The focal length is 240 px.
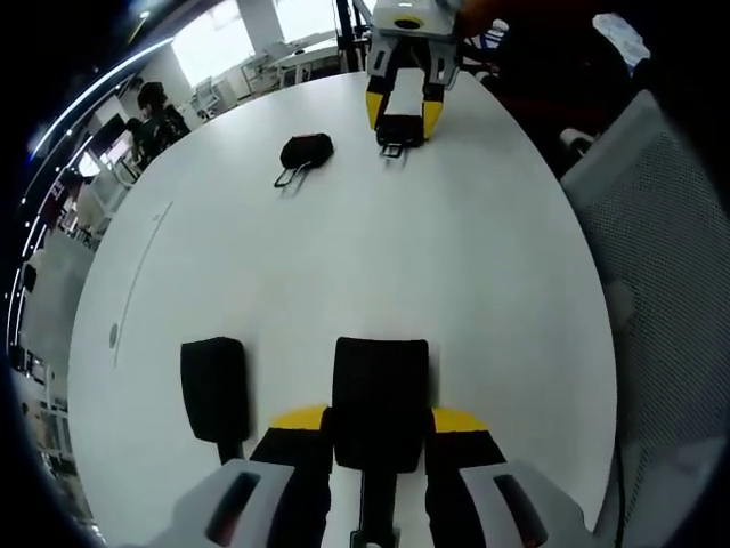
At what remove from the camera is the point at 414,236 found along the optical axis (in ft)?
0.59

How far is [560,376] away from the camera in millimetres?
123

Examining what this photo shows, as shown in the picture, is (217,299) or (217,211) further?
(217,211)

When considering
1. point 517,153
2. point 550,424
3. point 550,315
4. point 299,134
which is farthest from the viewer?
point 299,134

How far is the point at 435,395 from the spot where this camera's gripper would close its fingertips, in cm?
3.6

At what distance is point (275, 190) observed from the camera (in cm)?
23.0

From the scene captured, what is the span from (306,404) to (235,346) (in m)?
0.07

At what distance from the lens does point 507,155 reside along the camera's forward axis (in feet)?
0.70

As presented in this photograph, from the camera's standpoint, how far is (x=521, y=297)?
0.15 m

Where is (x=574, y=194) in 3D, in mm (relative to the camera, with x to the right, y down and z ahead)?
(214, -108, 183)

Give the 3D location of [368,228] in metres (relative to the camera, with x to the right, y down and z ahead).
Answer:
(-0.008, -0.052, 0.189)

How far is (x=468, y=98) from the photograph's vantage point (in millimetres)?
289

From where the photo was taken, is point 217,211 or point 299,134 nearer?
point 217,211

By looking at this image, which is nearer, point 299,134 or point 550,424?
point 550,424

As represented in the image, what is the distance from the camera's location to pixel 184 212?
257 mm

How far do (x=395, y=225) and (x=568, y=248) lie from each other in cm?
15.5

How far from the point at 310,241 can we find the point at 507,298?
0.518ft

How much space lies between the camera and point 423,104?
0.20 meters

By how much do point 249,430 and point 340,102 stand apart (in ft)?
1.55

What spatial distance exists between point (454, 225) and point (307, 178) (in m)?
0.16

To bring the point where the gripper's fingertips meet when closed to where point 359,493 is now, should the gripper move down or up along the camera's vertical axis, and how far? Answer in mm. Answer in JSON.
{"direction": "down", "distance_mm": 66}

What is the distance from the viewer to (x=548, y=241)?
0.540ft

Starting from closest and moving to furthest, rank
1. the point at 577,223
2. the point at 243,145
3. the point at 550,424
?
the point at 550,424
the point at 577,223
the point at 243,145

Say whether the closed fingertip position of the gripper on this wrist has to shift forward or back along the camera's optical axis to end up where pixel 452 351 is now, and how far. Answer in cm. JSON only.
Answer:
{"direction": "forward", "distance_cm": 2.8}

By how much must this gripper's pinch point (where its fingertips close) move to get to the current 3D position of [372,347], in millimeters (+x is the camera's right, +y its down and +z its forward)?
(-7, -32, 3)

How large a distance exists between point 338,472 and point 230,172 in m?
0.38

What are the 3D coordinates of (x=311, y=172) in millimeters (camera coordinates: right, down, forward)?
(-72, -131, 232)
